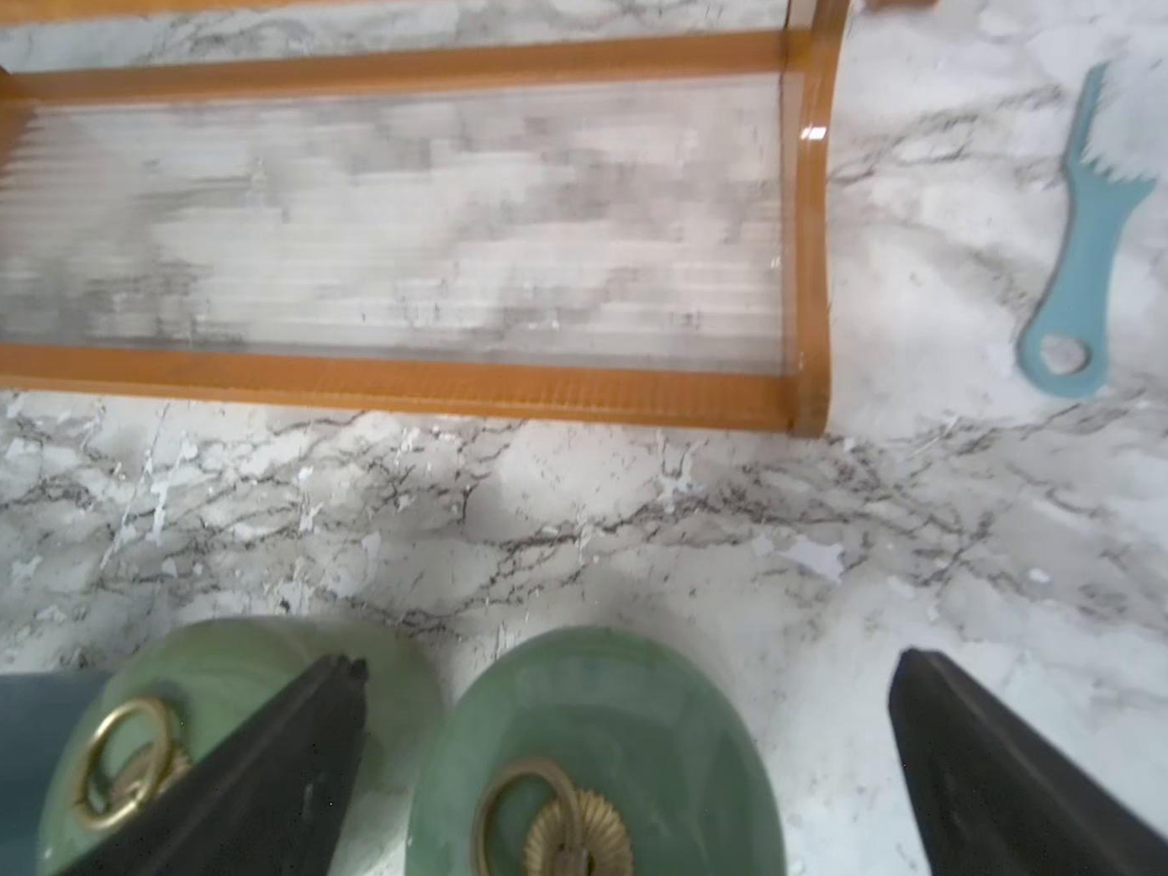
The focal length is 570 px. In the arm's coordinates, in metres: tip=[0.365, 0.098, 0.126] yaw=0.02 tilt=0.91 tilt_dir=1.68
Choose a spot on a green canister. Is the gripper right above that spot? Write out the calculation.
Green canister: at (594, 750)
Going straight down, the gripper lands at: (653, 687)
Error right in the image: about -0.012 m
Error up in the image: about -0.011 m
Image right, in the arm's axes = (cos(yaw), sin(yaw)) = (cos(0.02), sin(0.02)) = (1.000, 0.020)
Image up, in the arm's axes = (-sin(yaw), cos(yaw)) = (-0.020, 1.000)
Move = error right * image right + error up * image up = -0.012 * (1.000, 0.020) + (-0.011) * (-0.020, 1.000) = (-0.012, -0.011) m
Target = tip + move = (0.365, 0.098) + (-0.012, -0.011) = (0.353, 0.087) m
Distance to move = sqrt((-0.012)^2 + (-0.011)^2) = 0.016 m
Lined up (within 0.02 m)? 0.016 < 0.02, so yes
